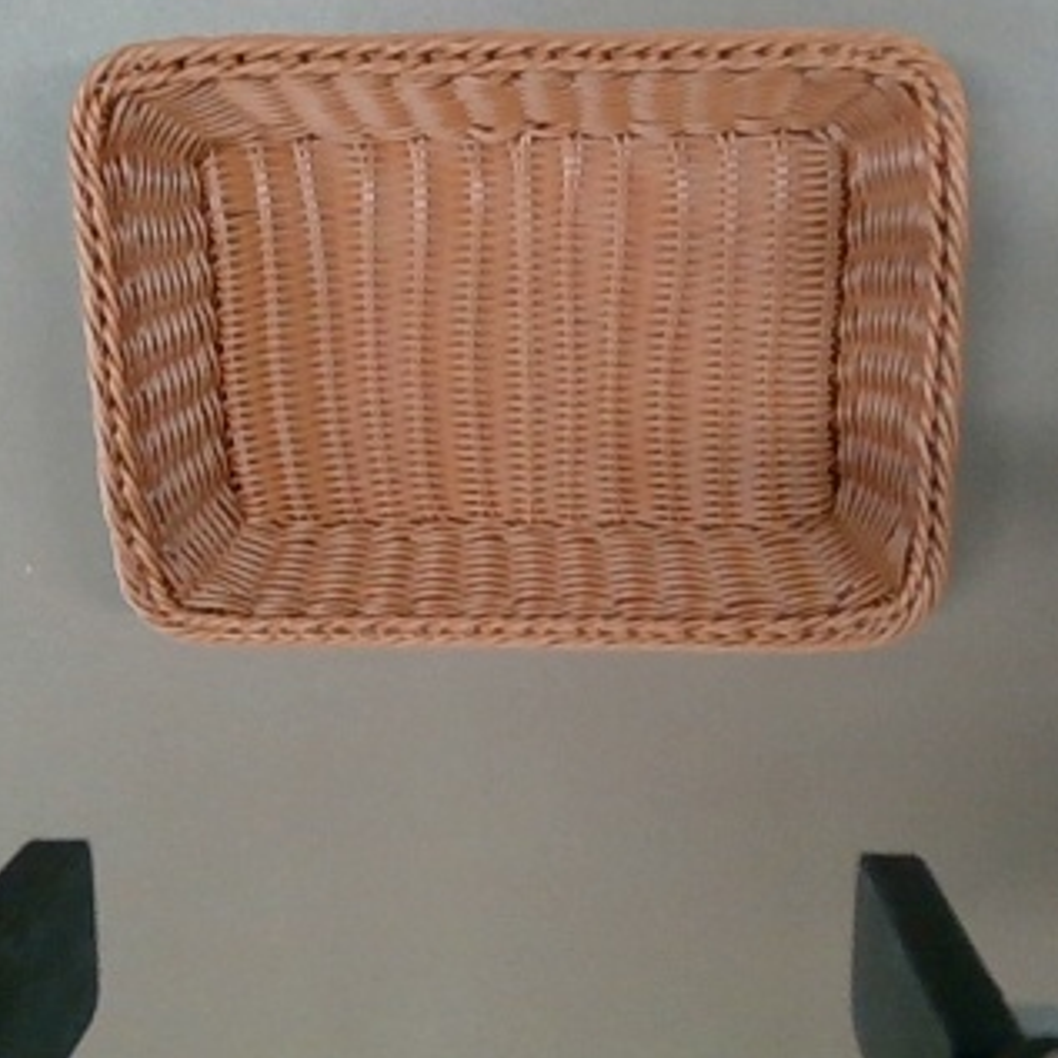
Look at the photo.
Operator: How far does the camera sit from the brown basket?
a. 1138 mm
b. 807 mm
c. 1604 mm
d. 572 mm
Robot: d. 572 mm
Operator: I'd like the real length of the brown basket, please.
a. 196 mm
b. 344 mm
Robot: b. 344 mm
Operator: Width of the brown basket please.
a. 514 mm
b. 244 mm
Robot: b. 244 mm
